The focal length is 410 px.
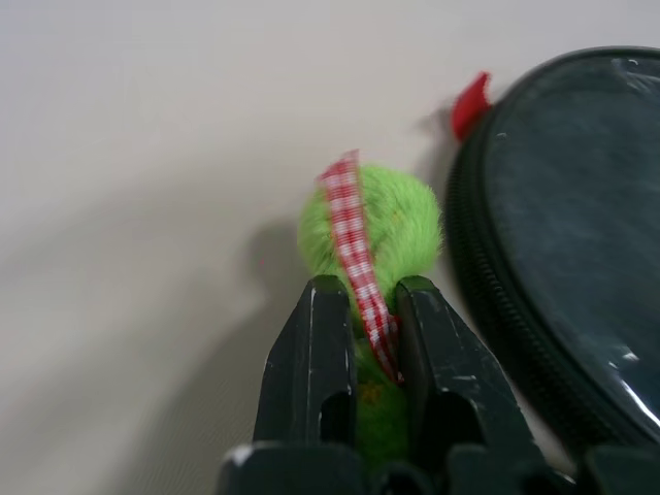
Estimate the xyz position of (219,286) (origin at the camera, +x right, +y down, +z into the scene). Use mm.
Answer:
(-30, 10, 110)

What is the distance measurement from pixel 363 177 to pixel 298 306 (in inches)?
1.54

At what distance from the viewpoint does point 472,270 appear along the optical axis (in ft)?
0.37

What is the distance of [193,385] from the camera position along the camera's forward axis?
0.10m

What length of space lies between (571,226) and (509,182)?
0.02 metres

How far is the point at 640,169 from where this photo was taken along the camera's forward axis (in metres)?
0.13

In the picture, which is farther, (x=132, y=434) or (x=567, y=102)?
(x=567, y=102)

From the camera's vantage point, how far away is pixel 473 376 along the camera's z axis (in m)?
0.06

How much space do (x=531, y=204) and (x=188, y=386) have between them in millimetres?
106

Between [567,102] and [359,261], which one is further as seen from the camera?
[567,102]

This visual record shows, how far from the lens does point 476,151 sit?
12.9cm

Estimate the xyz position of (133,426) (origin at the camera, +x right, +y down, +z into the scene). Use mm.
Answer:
(-44, 40, 90)

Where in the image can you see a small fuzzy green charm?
(387, 222)

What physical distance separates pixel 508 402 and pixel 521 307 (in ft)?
0.15

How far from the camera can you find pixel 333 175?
10.0cm

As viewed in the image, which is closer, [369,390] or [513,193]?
[369,390]

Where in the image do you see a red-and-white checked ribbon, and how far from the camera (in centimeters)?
(355, 242), 9.2 centimeters

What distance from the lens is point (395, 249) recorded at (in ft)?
0.31

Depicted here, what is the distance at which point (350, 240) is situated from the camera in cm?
9.2
